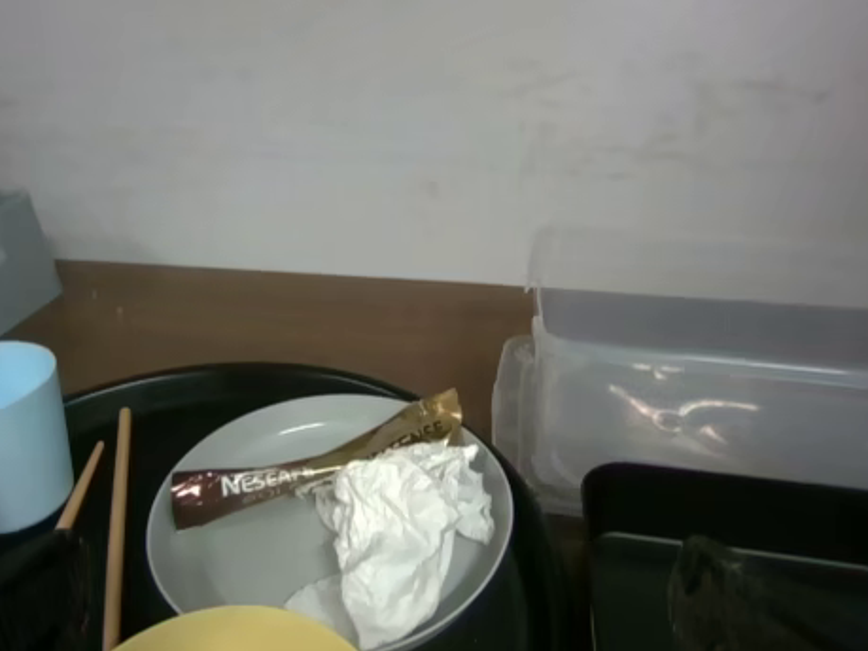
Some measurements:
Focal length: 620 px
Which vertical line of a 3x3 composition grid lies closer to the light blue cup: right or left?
Left.
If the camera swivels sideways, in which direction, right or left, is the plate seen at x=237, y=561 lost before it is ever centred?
Right.
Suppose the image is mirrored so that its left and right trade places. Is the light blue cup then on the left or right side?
Right.
